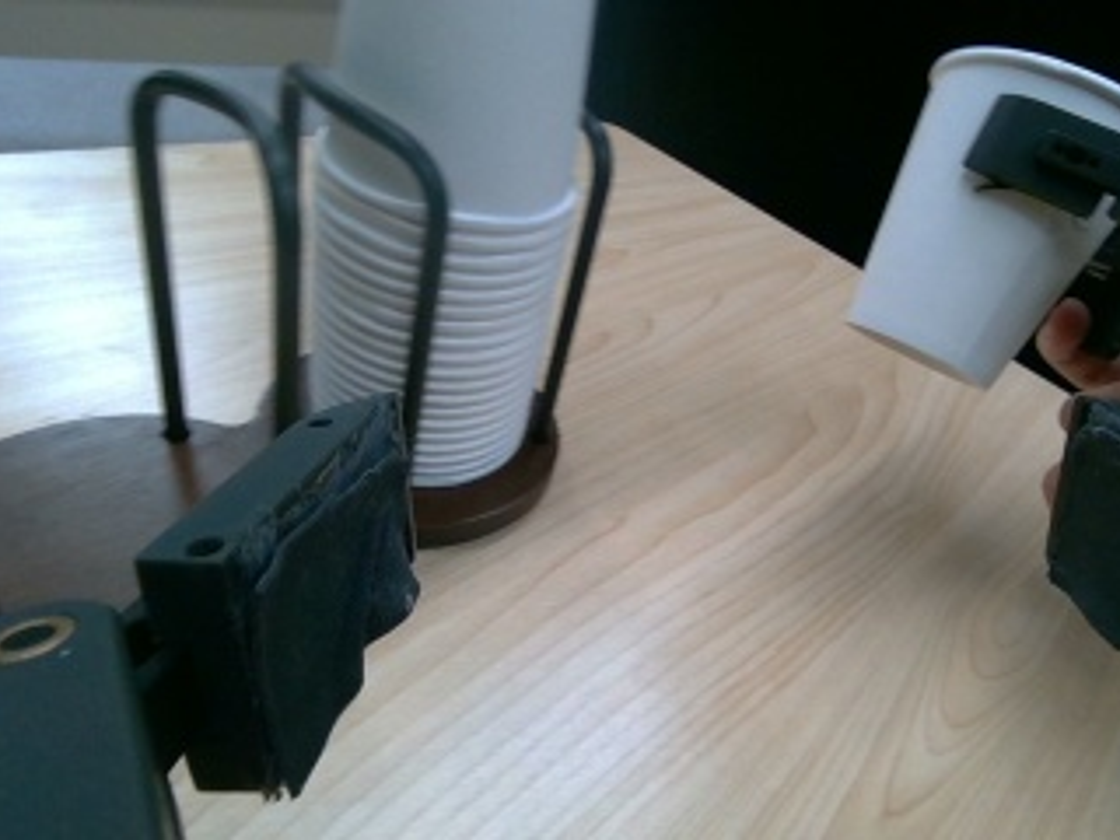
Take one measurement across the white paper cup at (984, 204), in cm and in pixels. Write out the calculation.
Physical size ≈ 6.5 cm
Opposite edges: (903, 164), (1091, 258)
Size in pixels = sqrt((1091 - 903)^2 + (258 - 164)^2) = 210 px
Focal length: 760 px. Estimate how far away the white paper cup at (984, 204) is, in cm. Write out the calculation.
Depth = focal length * physical size / size in pixels = 760 * 6.5 / 210 = 23.5 cm
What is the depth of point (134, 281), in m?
0.315
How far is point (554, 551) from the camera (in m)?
0.264
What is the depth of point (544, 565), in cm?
25.8
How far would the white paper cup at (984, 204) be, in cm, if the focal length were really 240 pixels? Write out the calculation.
Depth = focal length * physical size / size in pixels = 240 * 6.5 / 210 = 7.4 cm
